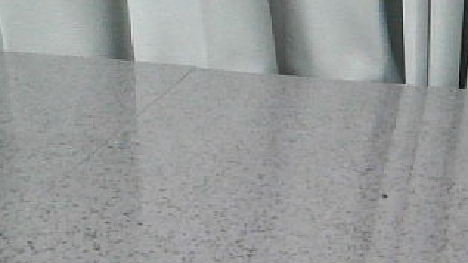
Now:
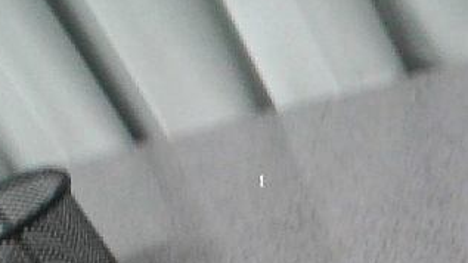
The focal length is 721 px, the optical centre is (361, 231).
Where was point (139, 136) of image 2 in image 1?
out of view
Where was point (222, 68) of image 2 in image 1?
[91, 1]
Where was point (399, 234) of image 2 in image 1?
[224, 177]
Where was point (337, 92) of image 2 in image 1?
[203, 66]
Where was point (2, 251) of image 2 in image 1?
out of view
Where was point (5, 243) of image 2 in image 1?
out of view
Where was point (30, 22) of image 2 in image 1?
out of view
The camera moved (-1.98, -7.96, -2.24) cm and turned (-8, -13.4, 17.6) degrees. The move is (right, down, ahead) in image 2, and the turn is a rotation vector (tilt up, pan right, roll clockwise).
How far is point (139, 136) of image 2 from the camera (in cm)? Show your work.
In image 1: out of view, so can't triangulate
Depth by eye ~ 73.2 cm
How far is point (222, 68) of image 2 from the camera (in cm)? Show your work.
In image 1: (91, 1)
Lens distortion: small
Corrected for the turn = (91, 1) rotated by (8, 13.4, -17.6) degrees = (191, -27)
Disparity in y = -27 - 68 = -95 px
Pixels from centre = -27 - 231 = -258 px
Depth = (focal length * move down - pixels from centre * move ahead) / disparity = (721 * (-7.96) - (-258) * (-2.24)) / (-95) = (-5739.16 - 577.92) / (-95) = -6317.08 / (-95) = 66.5 cm
